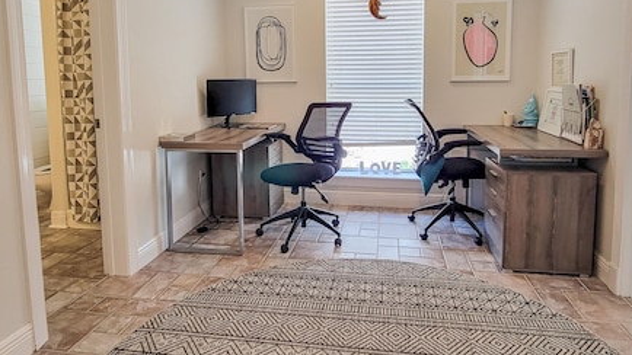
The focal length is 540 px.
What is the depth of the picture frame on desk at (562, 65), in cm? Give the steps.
Endpoints: (562, 48), (562, 85)
Physical size ~ 27.6 cm
Size in pixels = 85 - 48 = 37 px
Distance = focal length * physical size / size in pixels = 540 * 27.6 / 37 = 402.8 cm
